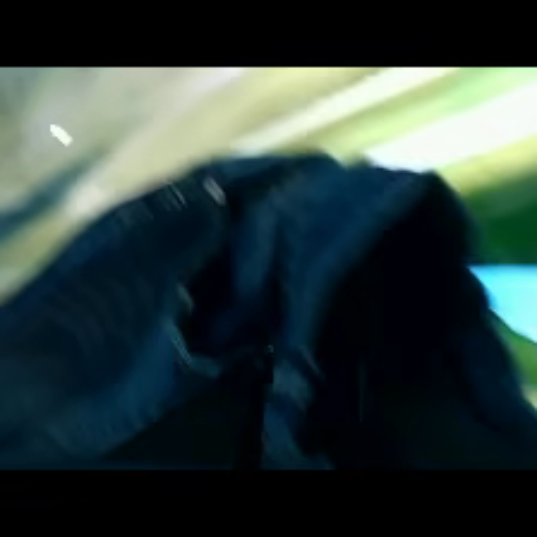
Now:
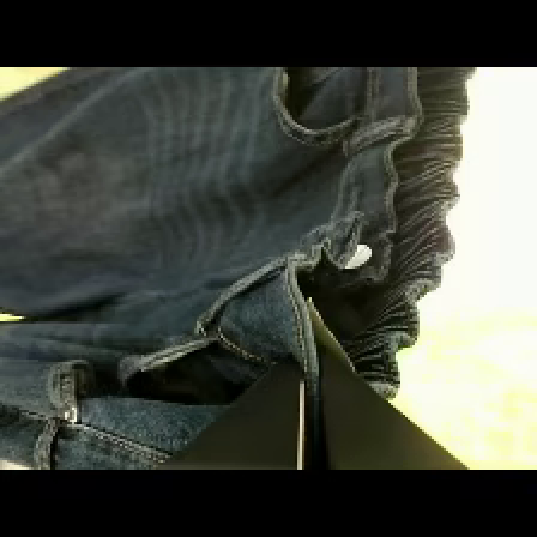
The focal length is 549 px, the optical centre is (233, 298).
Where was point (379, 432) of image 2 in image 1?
on the gripper
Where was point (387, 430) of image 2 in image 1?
on the gripper
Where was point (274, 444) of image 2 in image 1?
on the gripper
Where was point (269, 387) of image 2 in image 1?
on the gripper
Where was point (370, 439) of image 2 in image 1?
on the gripper
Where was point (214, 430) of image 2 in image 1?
on the gripper
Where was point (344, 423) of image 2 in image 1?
on the gripper
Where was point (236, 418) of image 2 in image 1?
on the gripper
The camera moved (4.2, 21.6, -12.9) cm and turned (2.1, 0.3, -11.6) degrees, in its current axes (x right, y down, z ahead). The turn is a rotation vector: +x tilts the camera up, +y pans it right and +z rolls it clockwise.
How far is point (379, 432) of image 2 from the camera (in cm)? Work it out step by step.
Match in image 1: it moves with the camera, so can't triangulate
Depth ≈ 10.9 cm
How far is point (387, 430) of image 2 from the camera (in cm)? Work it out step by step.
Match in image 1: it moves with the camera, so can't triangulate
Depth ≈ 11.0 cm
